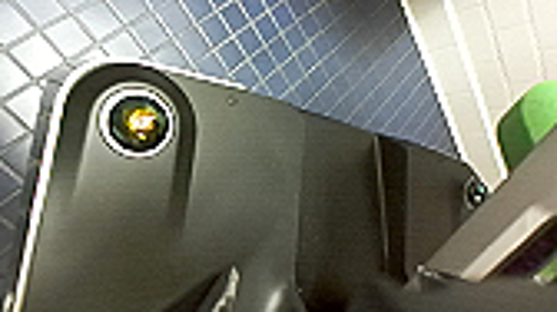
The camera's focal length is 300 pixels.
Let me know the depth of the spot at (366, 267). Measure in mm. Looks like 415 mm.
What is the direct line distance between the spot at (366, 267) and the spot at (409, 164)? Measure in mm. Best guess: 158 mm.
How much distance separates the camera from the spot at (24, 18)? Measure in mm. Close to 376 mm.
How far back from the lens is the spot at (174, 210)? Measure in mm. Close to 257 mm.
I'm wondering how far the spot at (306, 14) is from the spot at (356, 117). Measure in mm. My estimate is 262 mm.
